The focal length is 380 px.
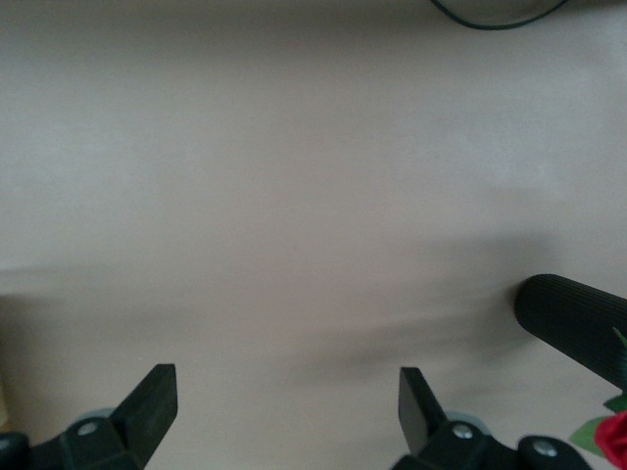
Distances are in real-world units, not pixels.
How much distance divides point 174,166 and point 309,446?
458 mm

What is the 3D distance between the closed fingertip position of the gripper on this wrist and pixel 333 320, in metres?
0.40

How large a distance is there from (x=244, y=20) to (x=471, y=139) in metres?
0.34

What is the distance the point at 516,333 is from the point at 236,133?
0.51 metres

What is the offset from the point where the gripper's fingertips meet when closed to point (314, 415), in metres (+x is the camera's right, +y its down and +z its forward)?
(0.009, 0.212, 0.409)

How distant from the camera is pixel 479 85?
520mm

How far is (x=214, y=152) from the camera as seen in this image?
0.51 m

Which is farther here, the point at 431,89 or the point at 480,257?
the point at 480,257

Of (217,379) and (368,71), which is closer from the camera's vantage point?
(368,71)

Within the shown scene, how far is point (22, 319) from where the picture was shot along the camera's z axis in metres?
0.52

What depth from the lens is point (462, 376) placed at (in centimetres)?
58.1

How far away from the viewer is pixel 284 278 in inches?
21.18

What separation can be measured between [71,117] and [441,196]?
507mm

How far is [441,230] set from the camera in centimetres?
54.5

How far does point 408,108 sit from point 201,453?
0.59 m

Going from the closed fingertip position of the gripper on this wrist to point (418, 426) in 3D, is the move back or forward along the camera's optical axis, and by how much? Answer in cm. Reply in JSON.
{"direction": "back", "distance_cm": 4.2}

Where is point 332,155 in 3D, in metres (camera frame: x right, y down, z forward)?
(0.023, -0.111, 0.518)

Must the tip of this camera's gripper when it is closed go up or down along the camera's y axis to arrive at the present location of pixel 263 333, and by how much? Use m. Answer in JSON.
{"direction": "down", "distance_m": 0.080}

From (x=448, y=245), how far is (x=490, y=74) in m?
0.24

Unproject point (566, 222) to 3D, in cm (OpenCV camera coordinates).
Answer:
(37.2, -2.1, 55.7)

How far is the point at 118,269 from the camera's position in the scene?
0.52 metres

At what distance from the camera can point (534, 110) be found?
0.53 meters

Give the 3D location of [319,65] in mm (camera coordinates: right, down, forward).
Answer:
(5, -228, 501)

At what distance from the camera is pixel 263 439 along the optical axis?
1.878 feet
